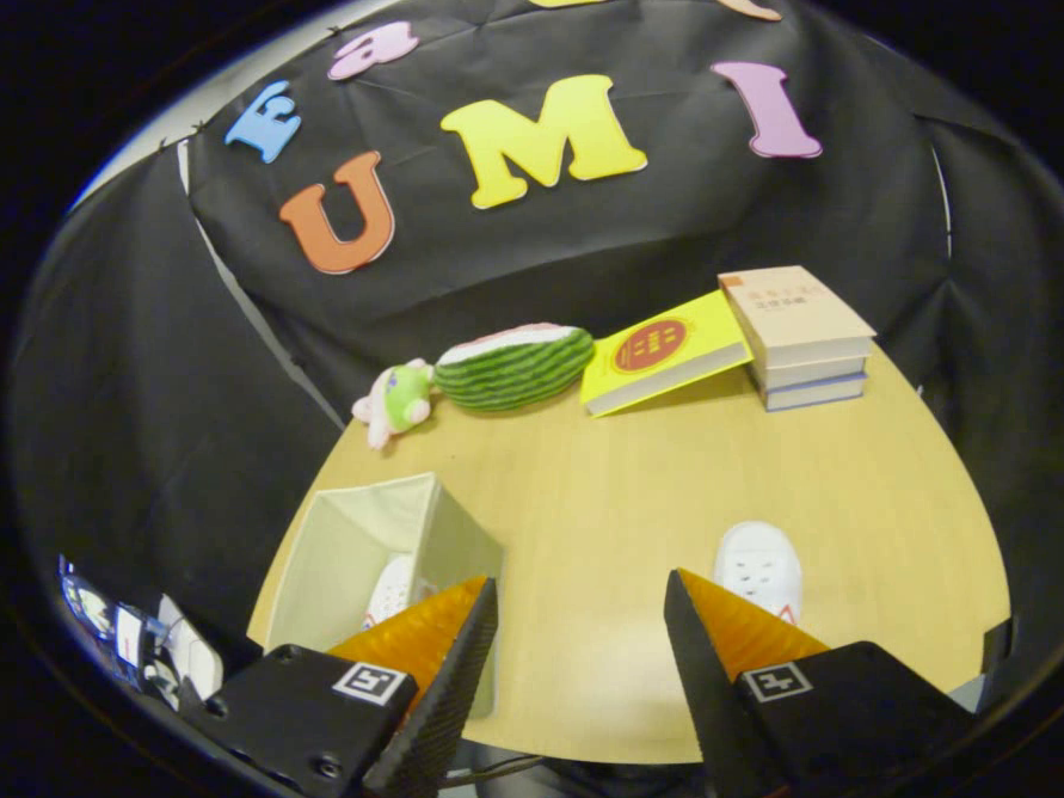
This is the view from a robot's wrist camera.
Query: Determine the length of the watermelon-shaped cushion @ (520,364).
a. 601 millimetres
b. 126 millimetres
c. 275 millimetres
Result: c
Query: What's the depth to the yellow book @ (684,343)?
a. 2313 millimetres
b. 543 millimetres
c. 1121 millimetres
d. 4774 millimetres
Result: b
